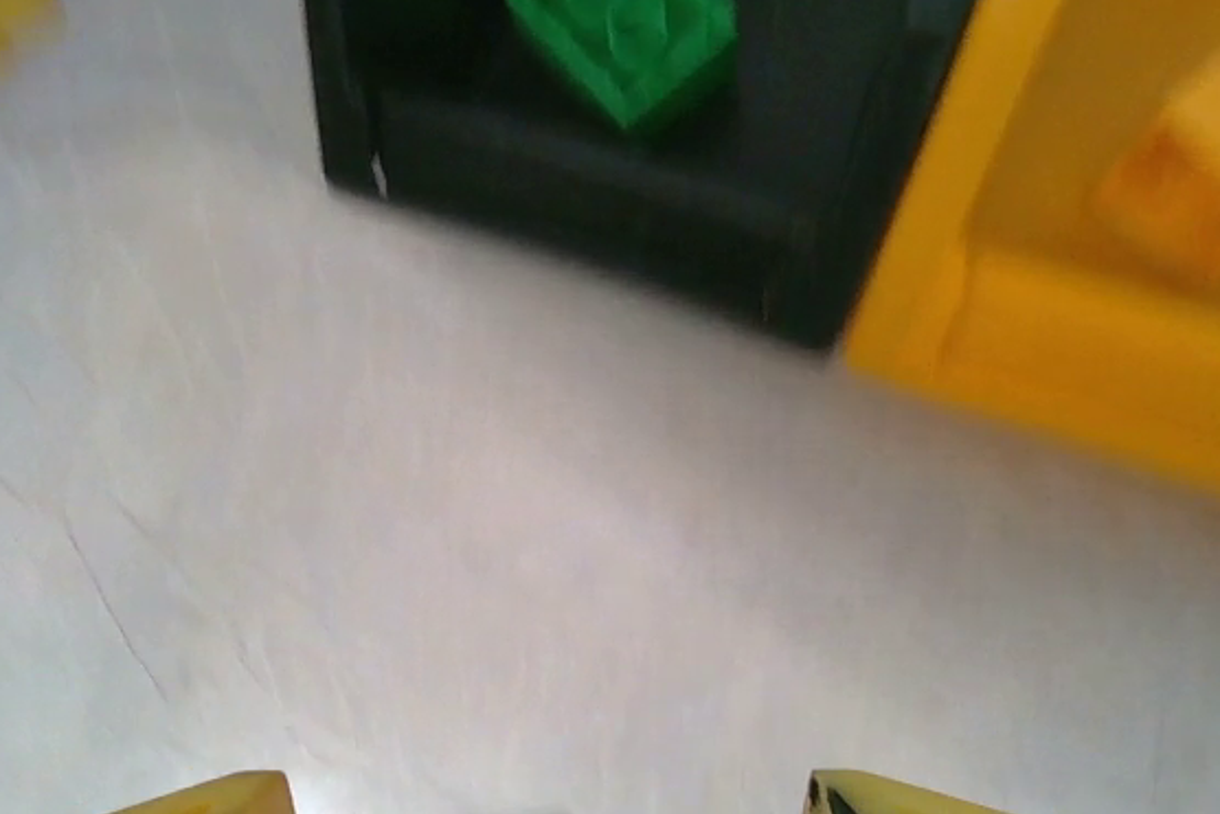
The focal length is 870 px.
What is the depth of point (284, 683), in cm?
21.6
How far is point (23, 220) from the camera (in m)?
0.254
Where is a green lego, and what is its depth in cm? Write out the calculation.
Position in the image: (639, 34)
Opposite edges: (538, 47), (736, 47)
Size in pixels = 736 - 538 = 198 px
Real size ≈ 4.4 cm
Distance = focal length * real size / size in pixels = 870 * 4.4 / 198 = 19.3 cm
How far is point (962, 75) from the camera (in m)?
0.126
